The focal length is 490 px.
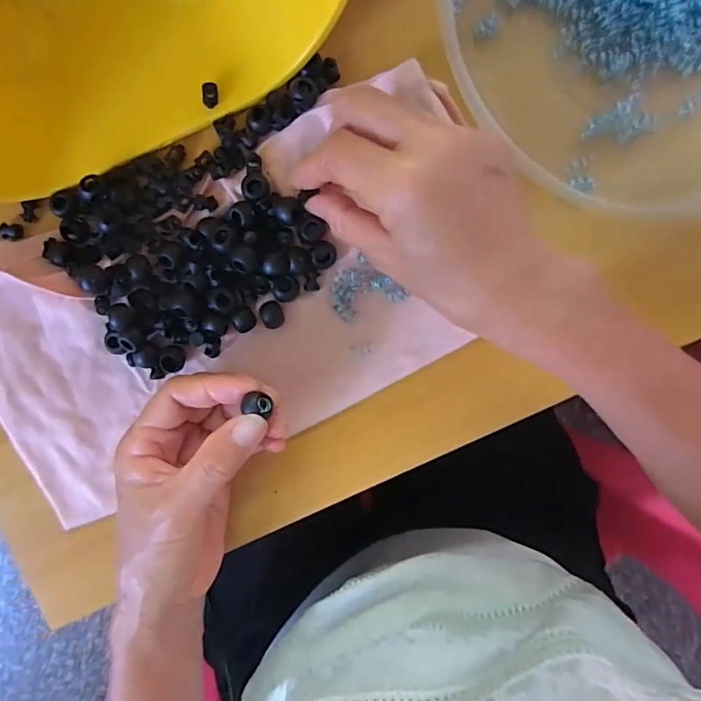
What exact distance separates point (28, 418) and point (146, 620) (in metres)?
0.13

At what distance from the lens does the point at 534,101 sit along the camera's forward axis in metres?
0.29

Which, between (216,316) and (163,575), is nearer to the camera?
(163,575)

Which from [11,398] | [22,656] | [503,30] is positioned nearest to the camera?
[11,398]

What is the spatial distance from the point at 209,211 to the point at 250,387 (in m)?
0.11

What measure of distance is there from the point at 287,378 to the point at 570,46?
24.2 cm

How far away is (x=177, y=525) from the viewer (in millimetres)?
227

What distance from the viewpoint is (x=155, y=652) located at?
248 millimetres

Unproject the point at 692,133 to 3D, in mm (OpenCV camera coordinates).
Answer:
(187, -123, 305)

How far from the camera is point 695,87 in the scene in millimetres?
299

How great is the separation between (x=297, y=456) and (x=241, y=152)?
0.588 feet

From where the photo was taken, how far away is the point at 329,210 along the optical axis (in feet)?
0.83

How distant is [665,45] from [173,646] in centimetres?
41.7

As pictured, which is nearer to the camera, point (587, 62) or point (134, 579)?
point (134, 579)

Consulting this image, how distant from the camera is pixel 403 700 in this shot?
27.3 centimetres

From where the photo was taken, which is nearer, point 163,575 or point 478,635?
point 163,575

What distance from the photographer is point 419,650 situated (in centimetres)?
30.5

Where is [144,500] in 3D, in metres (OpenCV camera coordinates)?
(-0.104, 0.074, 0.233)

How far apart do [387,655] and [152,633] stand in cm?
13.9

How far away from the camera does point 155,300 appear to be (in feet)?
0.84

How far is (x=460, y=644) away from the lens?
306 mm

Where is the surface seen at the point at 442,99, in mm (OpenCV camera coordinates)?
(46, -137, 274)

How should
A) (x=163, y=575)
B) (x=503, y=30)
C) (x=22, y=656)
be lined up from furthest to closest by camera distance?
1. (x=22, y=656)
2. (x=503, y=30)
3. (x=163, y=575)
